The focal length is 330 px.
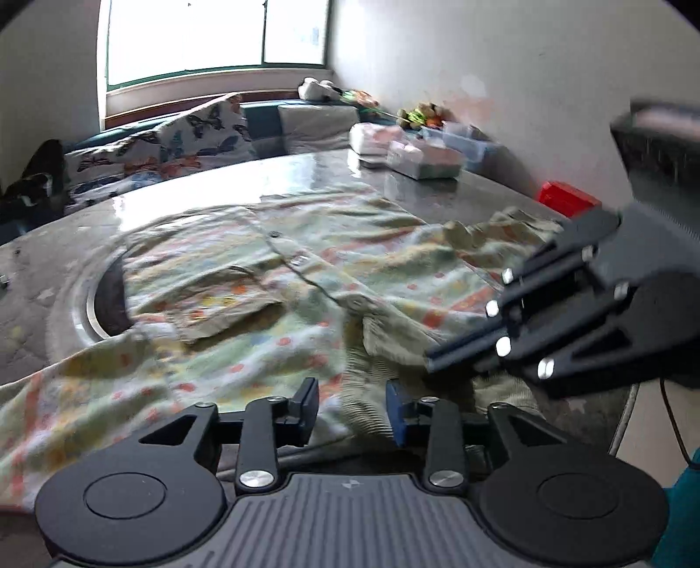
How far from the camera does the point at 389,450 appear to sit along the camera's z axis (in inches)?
6.21

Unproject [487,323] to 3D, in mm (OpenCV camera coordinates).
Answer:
(72, 9, 163)

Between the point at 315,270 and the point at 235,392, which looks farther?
the point at 315,270

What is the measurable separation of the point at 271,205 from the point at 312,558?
40.6 cm

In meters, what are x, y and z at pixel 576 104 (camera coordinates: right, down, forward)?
(1.200, -1.089, 1.169)

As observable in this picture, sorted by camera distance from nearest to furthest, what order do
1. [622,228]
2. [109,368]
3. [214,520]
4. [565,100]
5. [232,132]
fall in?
[214,520] → [622,228] → [109,368] → [565,100] → [232,132]

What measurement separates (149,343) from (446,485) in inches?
8.21

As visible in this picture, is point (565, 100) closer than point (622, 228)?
No

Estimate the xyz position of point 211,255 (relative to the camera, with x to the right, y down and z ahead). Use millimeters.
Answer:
(-141, -52, 301)

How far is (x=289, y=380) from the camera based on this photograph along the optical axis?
18.6 centimetres

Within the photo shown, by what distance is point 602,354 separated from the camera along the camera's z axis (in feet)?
0.33

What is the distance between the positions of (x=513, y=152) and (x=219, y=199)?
1845 millimetres

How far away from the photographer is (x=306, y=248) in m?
0.32

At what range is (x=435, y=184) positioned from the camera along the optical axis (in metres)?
0.54

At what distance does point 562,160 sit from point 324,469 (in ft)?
6.37

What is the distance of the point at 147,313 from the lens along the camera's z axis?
0.22 m

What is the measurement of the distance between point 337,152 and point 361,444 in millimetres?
683

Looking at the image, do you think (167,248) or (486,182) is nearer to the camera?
(167,248)

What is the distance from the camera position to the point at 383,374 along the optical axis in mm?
184

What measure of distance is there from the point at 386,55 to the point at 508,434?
9.257 feet

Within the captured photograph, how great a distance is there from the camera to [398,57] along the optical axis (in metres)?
1.93

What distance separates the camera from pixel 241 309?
0.771 ft

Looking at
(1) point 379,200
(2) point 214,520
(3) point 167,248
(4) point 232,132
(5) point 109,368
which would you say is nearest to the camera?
(2) point 214,520
